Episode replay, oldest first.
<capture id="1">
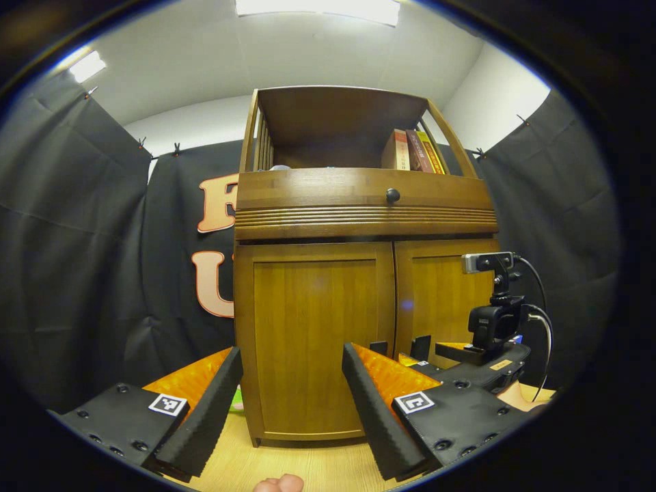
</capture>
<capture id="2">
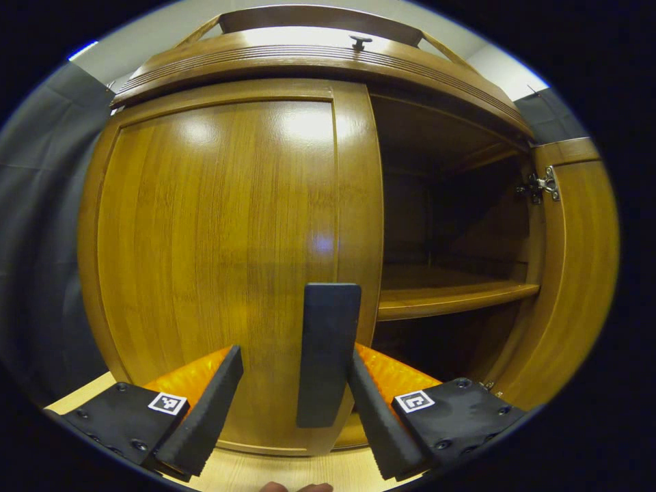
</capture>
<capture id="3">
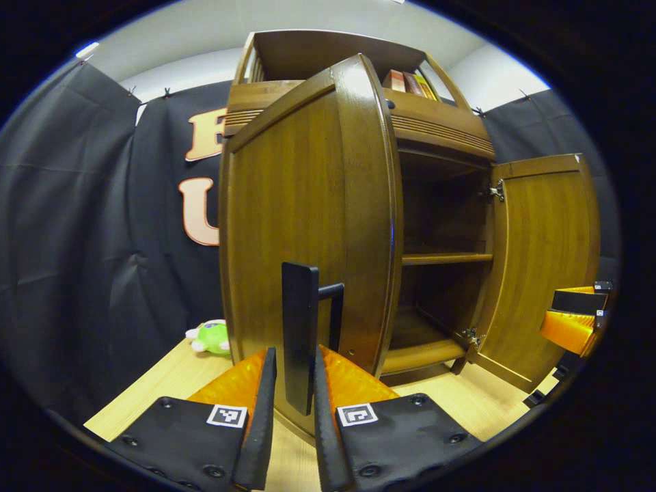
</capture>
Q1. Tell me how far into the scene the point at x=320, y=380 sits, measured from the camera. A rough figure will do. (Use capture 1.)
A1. Approx. 33 cm.

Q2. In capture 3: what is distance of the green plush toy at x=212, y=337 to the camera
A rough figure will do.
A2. Approx. 50 cm.

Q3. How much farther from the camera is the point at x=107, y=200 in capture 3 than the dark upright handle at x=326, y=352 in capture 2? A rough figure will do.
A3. 38 cm.

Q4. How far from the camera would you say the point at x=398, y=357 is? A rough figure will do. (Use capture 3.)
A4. Approx. 45 cm.

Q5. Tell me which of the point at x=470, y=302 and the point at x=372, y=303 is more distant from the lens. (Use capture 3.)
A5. The point at x=470, y=302.

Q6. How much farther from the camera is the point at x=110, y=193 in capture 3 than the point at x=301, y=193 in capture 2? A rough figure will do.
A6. 36 cm.

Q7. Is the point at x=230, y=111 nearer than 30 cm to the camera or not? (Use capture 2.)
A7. Yes.

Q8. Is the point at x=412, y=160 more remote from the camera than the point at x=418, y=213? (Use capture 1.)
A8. Yes.

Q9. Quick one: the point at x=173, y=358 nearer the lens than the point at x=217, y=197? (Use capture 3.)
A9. Yes.

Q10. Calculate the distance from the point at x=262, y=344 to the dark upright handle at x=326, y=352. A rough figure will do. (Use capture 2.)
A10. Approx. 7 cm.

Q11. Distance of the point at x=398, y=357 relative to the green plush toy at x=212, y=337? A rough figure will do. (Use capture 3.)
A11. Approx. 50 cm.

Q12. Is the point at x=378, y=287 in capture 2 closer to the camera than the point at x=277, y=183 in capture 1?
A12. Yes.

